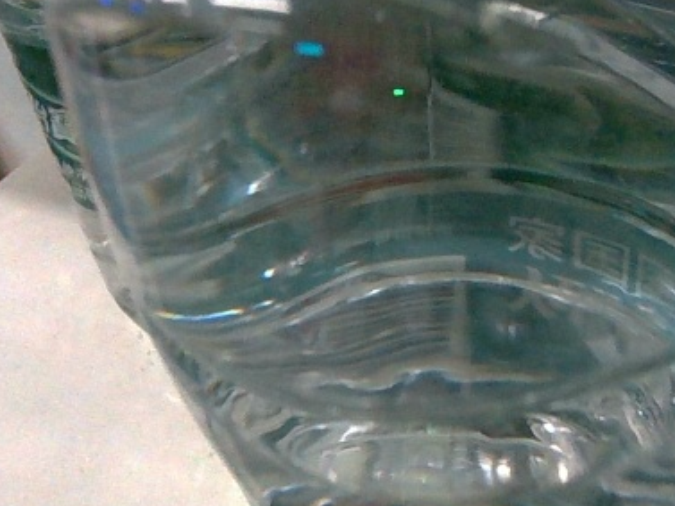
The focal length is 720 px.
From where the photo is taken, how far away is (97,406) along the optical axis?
25.5cm

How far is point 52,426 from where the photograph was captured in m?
0.251

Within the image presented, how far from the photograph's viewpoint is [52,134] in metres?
0.209

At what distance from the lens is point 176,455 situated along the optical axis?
237 mm

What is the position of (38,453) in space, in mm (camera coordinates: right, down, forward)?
(-98, 66, 244)

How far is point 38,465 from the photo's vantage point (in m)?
0.240

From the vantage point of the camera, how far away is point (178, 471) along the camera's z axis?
0.764 feet

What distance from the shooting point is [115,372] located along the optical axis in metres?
0.266

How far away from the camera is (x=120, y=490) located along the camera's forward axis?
0.753 ft

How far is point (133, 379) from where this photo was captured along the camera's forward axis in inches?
10.33
